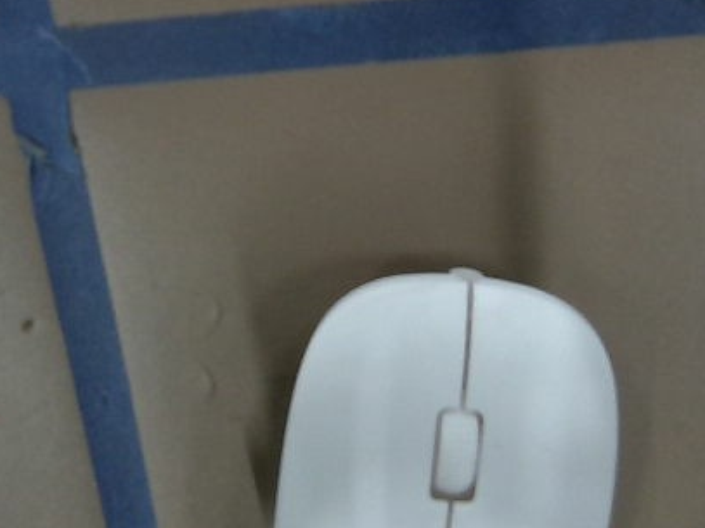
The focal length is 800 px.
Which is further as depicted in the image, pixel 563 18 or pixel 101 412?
pixel 101 412

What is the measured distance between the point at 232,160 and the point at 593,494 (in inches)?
3.33

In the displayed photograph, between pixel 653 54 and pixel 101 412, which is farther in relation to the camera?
pixel 101 412

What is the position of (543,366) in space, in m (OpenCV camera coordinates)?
(0.032, 0.017, 0.134)

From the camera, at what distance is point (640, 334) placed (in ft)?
0.48

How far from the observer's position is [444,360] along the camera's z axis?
0.436ft

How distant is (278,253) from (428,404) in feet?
0.12

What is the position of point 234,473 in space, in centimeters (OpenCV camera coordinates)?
(-2.3, 4.1, 15.6)

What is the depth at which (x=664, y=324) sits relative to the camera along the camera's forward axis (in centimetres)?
14.5

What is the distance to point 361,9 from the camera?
128 mm

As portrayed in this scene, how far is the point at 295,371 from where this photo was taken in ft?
0.49

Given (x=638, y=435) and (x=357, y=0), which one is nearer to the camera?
(x=357, y=0)

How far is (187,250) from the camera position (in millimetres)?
141

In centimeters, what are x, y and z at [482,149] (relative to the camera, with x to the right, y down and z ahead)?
(2.2, -1.9, 13.5)

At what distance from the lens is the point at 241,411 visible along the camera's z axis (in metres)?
0.15

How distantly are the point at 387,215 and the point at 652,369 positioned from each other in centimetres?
5.8

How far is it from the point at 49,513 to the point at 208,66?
0.09 metres

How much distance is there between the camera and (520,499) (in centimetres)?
13.7

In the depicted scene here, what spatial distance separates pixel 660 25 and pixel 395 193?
5.1 centimetres

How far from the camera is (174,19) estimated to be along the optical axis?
0.422 ft

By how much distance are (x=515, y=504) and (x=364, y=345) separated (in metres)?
0.04
